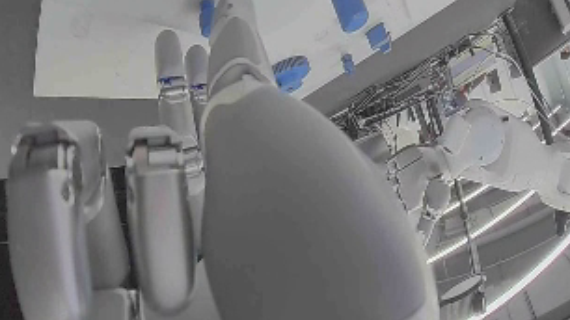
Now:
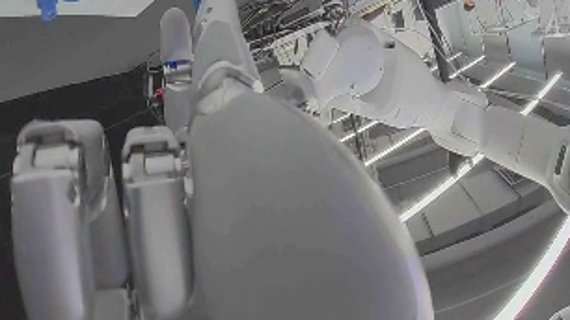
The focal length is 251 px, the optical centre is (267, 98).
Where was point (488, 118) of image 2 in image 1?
out of view
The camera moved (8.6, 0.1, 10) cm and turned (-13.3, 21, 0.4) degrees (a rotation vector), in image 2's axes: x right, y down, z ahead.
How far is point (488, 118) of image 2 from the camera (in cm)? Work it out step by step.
Same point in image 1: out of view, so can't triangulate
Estimated depth ≈ 39.3 cm
